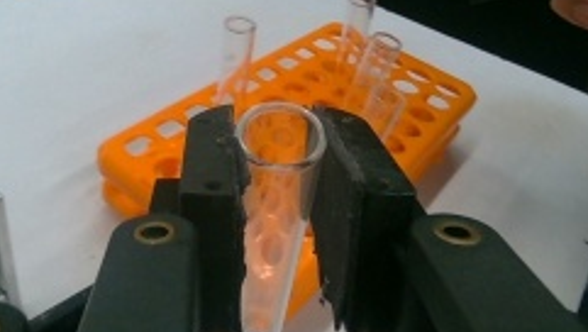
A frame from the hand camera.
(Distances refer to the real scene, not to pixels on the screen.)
Question: Distance from the spot at 10,198 to the spot at 118,179?
Answer: 7.8 cm

Question: How far back from the lens is the spot at 381,318?
Answer: 9.0 cm

Question: Depth order question: does the spot at 276,40 come after the spot at 40,93 going away from the camera?
Answer: yes

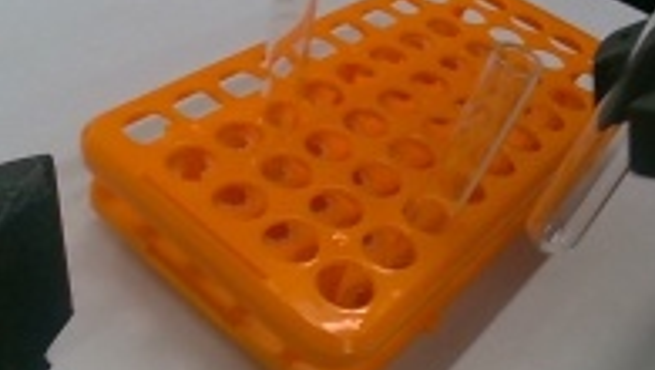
Question: Distance from the spot at 297,75 to the orange tube rack located at 327,190?
Answer: 4.4 cm

Question: How far back from the lens is the orange tube rack located at 327,190?
Answer: 24.6 cm

Question: Depth order question: does the spot at 636,274 come after the spot at 297,75 going away from the camera?
Answer: yes

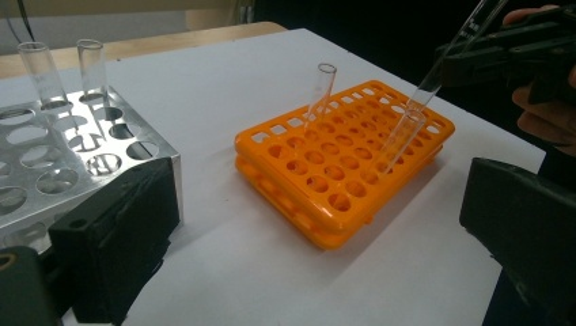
Question: Distance from the spot at 357,166 to the orange rack located at 340,177?
Answer: 2.2 cm

Question: How far back from the lens is the orange rack located at 340,177?
Answer: 24.9 cm

Question: Depth order question: does the spot at 15,166 come after the spot at 440,127 going away from the camera?
Answer: no

